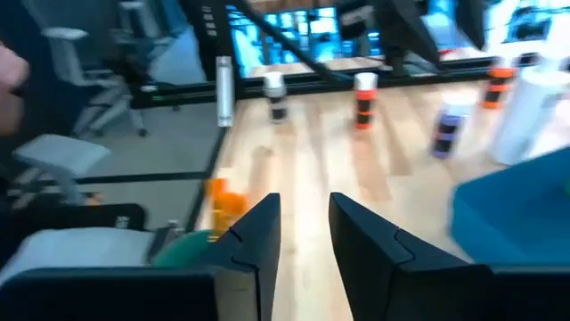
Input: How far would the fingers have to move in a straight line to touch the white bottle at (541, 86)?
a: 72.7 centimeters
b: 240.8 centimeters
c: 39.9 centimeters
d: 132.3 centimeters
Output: c
